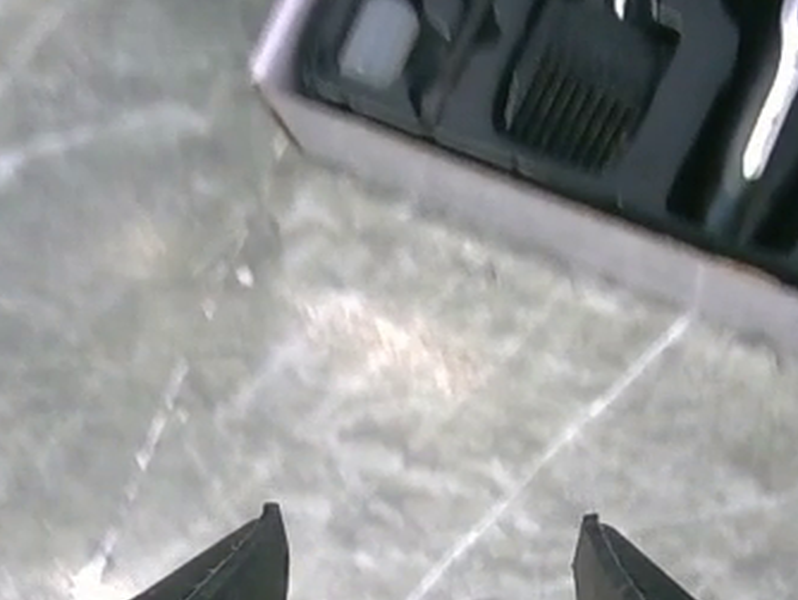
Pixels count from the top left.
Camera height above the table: 36 centimetres.
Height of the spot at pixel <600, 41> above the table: 5 centimetres.
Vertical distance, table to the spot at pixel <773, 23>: 5 centimetres.
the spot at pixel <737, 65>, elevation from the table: 5 centimetres.
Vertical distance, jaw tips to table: 21 centimetres.
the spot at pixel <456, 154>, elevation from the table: 5 centimetres.
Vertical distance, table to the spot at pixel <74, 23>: 0 centimetres.
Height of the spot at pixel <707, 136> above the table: 5 centimetres.
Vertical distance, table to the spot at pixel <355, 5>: 5 centimetres.
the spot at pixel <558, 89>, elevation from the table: 5 centimetres.
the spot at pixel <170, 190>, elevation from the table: 0 centimetres.
